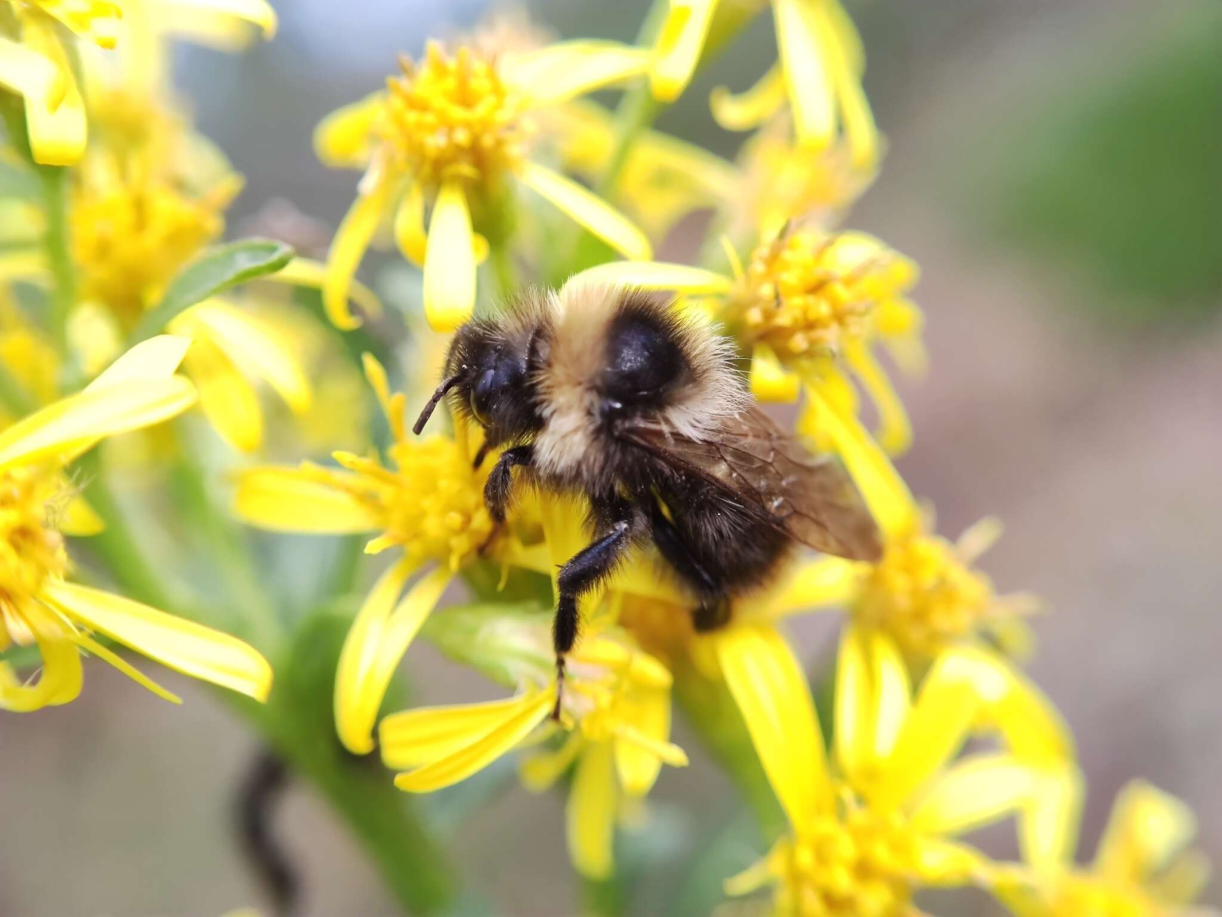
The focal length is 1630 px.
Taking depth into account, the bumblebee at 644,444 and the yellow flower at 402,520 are 0.9 centimeters apart.
